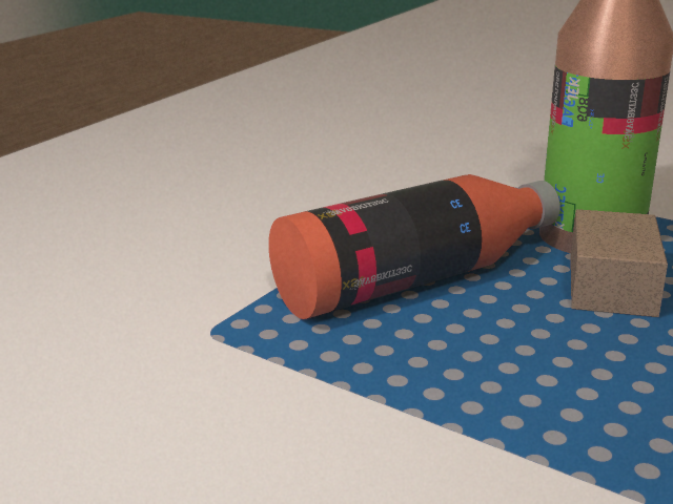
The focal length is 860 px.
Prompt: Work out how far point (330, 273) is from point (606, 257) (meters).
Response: 0.154

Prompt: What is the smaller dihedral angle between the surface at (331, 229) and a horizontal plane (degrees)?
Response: 30

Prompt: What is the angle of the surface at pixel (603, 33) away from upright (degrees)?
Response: 29

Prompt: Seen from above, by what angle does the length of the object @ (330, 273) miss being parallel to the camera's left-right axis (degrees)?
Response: 30

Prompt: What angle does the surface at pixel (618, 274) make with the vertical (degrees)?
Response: 0

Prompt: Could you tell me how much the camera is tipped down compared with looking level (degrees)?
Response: 25

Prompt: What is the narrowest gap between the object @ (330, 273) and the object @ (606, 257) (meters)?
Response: 0.012

